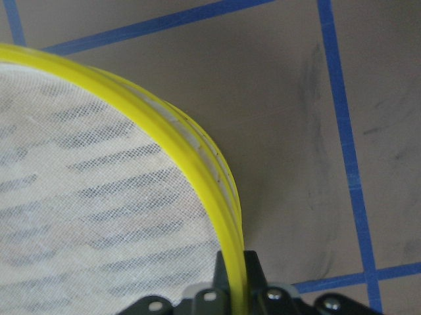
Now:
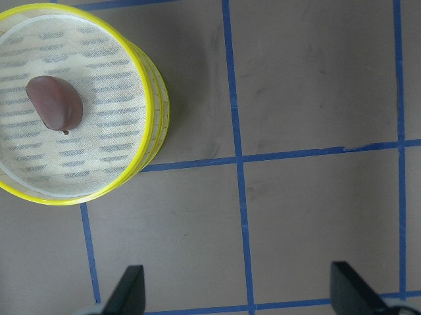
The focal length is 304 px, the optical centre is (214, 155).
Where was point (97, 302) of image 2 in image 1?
out of view
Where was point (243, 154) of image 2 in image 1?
[378, 267]
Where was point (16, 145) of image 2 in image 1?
out of view
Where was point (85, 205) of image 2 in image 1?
out of view
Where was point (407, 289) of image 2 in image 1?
out of view
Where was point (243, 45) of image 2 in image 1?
[363, 76]
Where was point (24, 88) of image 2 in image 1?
out of view
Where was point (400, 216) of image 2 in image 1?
out of view
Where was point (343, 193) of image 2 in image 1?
out of view
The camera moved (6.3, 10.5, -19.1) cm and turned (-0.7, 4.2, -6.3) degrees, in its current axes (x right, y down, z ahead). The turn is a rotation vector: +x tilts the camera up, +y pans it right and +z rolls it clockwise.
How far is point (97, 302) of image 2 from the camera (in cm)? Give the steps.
Match in image 1: out of view, so can't triangulate
Depth by eye ≈ 48.8 cm
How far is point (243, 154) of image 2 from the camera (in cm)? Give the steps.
Match in image 1: (378, 267)
Lens distortion: small
Corrected for the turn = (378, 267) rotated by (0.7, -4.2, 6.3) degrees = (337, 275)
Disparity in y = 275 - 154 = 121 px
Pixels from centre = 275 - 155 = 120 px
Depth = (focal length * move down - pixels from centre * move ahead) / disparity = (304 * 10.5 - 120 * (-19.1)) / 121 = (3192 - (-2292)) / 121 = 5484 / 121 = 45.3 cm
